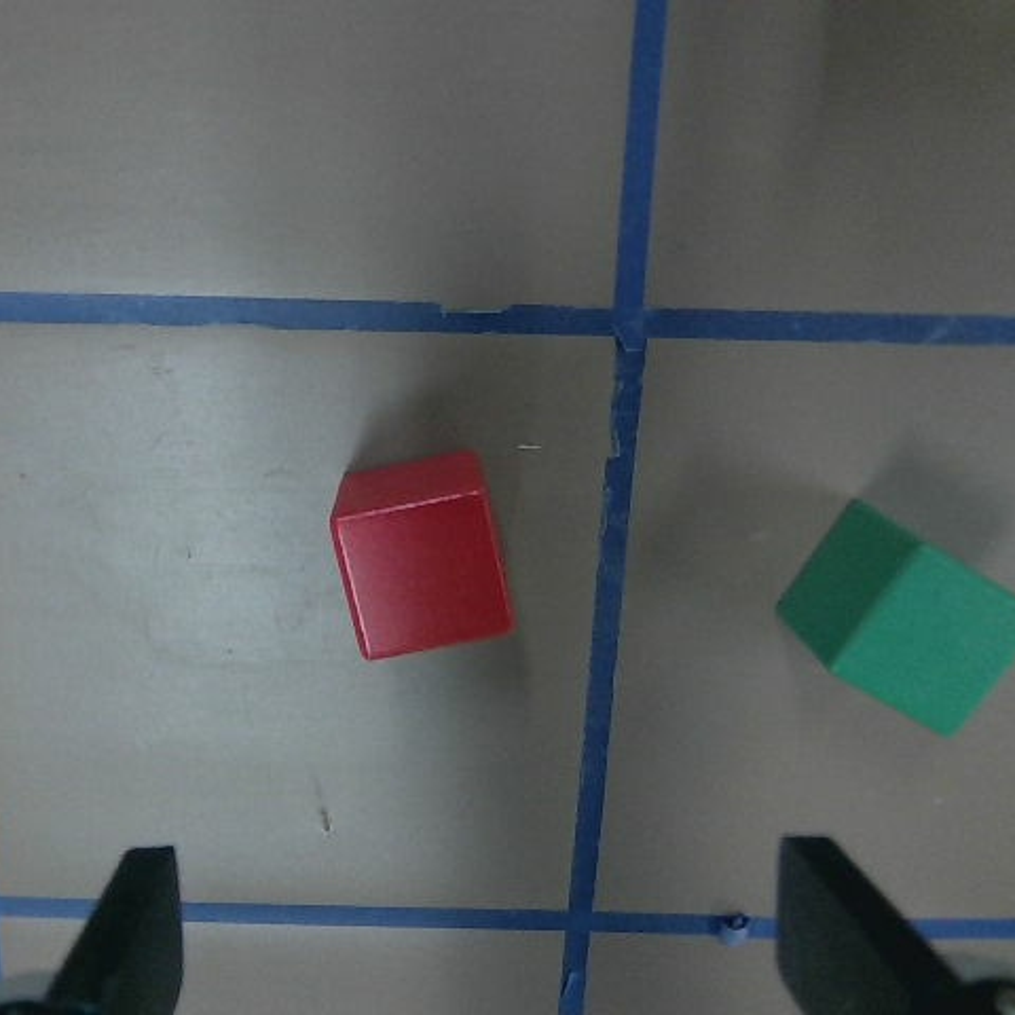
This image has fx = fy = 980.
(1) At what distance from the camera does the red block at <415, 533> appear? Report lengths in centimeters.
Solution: ~29.4 centimeters
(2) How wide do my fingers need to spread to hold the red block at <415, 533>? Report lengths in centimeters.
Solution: ~4.8 centimeters
